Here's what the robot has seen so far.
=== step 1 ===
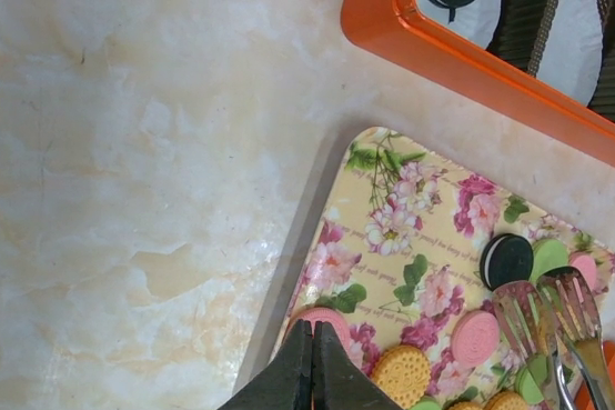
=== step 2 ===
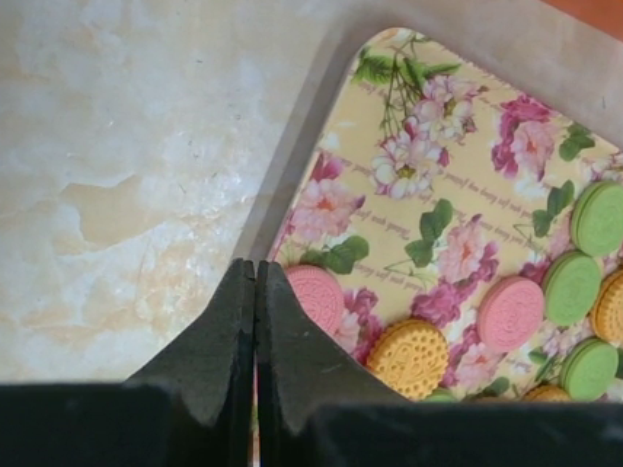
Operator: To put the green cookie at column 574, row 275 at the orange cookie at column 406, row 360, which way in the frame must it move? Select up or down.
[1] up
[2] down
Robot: 2
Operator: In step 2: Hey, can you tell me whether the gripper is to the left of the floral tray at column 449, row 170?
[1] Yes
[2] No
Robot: 1
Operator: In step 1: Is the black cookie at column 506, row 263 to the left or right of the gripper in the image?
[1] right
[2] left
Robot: 1
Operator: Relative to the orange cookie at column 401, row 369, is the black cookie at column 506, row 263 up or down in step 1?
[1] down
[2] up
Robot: 2
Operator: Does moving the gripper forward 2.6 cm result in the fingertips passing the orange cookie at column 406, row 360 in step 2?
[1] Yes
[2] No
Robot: 2
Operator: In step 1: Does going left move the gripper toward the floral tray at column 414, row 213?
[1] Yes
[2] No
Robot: 2
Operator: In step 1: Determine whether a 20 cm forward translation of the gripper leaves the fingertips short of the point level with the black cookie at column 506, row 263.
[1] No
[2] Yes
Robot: 1
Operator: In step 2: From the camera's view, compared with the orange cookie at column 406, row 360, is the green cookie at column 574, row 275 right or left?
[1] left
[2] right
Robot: 2
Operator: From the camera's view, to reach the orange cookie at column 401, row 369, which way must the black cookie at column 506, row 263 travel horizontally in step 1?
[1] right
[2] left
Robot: 2
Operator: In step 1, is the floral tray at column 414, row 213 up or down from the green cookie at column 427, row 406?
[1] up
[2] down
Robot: 1
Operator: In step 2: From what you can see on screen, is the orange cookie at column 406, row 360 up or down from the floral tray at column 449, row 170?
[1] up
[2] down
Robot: 2
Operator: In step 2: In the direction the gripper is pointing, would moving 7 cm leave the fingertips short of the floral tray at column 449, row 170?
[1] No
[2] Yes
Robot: 2
